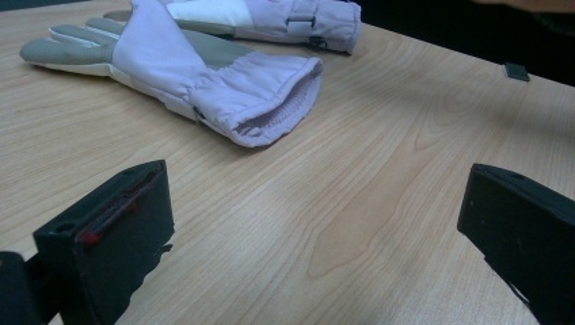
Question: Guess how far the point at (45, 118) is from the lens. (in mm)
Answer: 201 millimetres

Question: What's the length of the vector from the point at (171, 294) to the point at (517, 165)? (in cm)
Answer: 23.1 centimetres

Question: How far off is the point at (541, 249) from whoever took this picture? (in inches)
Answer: 2.5 inches

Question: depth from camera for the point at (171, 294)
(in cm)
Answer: 12.1 centimetres

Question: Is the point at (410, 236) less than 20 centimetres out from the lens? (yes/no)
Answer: Yes

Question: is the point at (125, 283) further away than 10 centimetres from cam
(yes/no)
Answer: No

